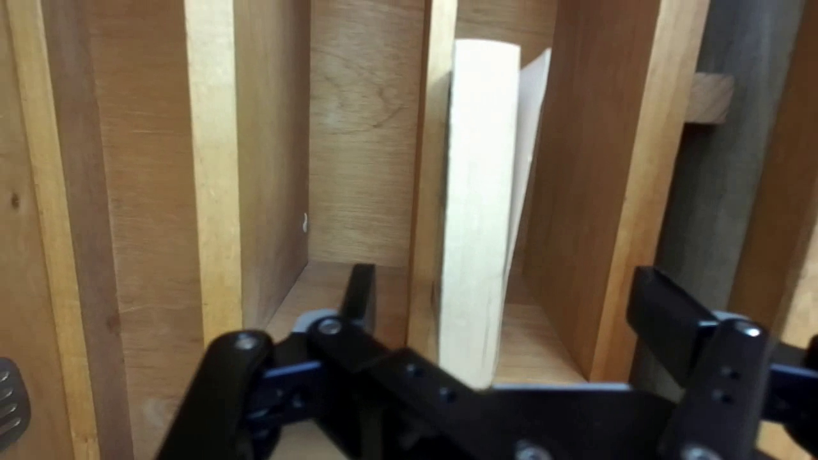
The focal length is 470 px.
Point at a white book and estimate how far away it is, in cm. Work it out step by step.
Location: (479, 211)
Endpoints: (445, 211), (509, 215)
Size in the image = sqrt((509 - 445)**2 + (215 - 211)**2) = 64 px
Physical size ~ 2.2 cm
Distance = focal length * physical size / size in the image = 470 * 2.2 / 64 = 16.2 cm
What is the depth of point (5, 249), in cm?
26.9
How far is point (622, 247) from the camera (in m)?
0.199
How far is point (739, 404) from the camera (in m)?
0.083
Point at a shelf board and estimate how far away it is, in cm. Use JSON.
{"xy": [438, 115], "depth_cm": 18.6}
